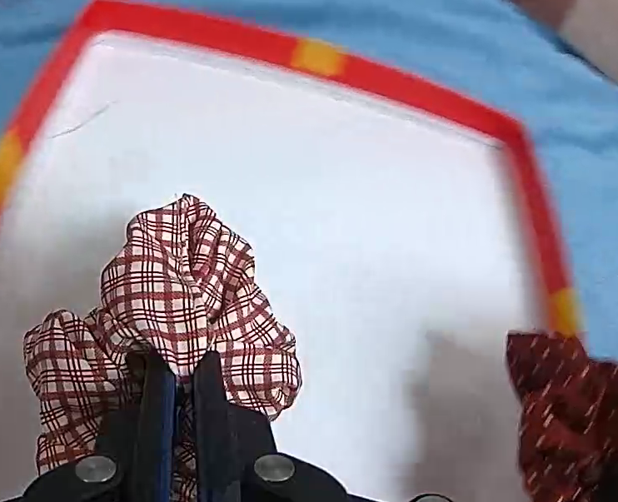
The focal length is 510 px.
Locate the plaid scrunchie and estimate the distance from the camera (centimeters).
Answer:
(180, 307), 12.3 centimeters

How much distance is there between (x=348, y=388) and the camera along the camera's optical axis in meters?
0.192

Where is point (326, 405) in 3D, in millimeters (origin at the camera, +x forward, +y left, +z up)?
(185, -8, -57)

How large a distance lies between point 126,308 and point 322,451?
9.7 cm

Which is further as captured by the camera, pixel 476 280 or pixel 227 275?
pixel 476 280

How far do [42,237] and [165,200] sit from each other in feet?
0.175

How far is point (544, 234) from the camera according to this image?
257mm

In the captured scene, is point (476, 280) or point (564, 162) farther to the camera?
point (564, 162)

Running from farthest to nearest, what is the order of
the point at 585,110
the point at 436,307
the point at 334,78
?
the point at 585,110 → the point at 334,78 → the point at 436,307

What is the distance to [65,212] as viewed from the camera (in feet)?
0.611

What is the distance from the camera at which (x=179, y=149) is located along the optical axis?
0.731 feet

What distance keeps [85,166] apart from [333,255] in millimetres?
113

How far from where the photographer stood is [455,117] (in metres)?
0.293

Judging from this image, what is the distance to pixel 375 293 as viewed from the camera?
0.716 feet

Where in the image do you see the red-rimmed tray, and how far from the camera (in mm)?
(399, 77), 274 mm

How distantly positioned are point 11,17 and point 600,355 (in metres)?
0.392

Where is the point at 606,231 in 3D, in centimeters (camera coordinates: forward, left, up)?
(32.7, -22.0, 1.2)

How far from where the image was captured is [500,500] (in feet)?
0.625

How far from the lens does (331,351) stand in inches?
7.74
